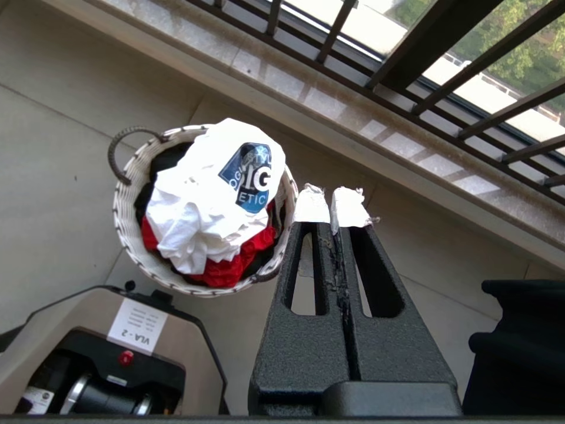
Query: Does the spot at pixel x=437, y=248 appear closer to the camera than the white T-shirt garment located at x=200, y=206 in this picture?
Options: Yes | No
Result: No
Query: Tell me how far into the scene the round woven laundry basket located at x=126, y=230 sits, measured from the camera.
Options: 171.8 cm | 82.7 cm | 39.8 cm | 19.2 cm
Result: 82.7 cm
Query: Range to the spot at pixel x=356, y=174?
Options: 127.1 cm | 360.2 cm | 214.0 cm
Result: 127.1 cm
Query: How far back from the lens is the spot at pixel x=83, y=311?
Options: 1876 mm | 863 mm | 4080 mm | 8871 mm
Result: 863 mm
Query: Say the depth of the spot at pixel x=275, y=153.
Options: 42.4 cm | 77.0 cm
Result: 77.0 cm
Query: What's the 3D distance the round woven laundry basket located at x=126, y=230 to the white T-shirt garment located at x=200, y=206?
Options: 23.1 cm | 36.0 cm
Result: 23.1 cm
